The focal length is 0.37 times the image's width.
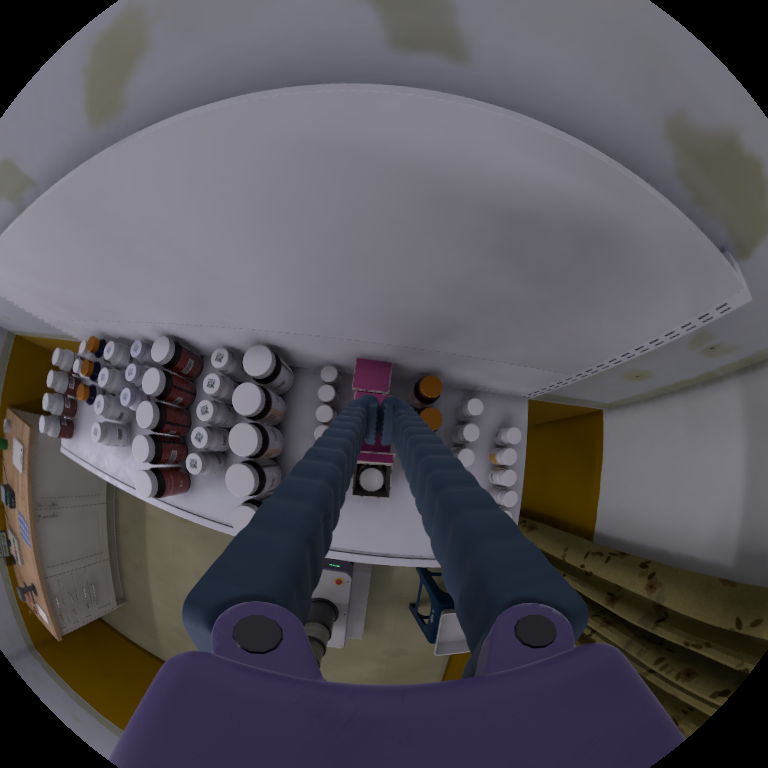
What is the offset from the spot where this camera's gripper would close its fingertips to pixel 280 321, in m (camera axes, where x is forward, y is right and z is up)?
(0.011, -0.117, 0.111)

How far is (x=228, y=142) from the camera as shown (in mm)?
89

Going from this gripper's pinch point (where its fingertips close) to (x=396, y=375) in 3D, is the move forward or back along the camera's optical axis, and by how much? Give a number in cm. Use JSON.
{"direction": "forward", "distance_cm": 18.2}

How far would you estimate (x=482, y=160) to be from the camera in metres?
0.097

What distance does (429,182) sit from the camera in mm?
117

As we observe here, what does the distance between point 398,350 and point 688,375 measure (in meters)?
0.627

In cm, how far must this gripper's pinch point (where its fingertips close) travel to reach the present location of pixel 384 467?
19.8

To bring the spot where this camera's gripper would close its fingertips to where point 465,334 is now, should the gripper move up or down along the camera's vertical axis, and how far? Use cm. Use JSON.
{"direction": "up", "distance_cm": 9.0}

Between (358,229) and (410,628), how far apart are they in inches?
81.85

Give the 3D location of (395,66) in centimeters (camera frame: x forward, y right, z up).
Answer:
(7.7, 0.6, 16.2)

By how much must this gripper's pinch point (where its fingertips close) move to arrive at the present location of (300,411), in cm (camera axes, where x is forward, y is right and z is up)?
(18.3, -14.3, -1.2)

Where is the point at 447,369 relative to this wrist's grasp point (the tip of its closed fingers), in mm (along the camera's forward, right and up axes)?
(114, 101, 59)

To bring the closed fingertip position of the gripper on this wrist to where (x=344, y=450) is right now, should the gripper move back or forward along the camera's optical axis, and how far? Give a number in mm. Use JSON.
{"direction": "back", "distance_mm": 147}

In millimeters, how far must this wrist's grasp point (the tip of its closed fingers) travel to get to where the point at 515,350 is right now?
179

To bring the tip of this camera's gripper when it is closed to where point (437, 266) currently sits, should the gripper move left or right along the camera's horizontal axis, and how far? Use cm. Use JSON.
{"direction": "right", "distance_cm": 4.3}

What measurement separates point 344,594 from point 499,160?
5.456 feet

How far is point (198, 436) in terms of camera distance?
379 mm

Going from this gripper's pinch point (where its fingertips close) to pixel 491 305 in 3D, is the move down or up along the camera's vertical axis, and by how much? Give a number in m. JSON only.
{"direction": "up", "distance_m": 0.105}

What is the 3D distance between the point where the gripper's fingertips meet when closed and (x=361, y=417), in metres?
0.067

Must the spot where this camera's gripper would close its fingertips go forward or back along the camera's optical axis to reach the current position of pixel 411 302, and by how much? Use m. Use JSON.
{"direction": "back", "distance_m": 0.059}
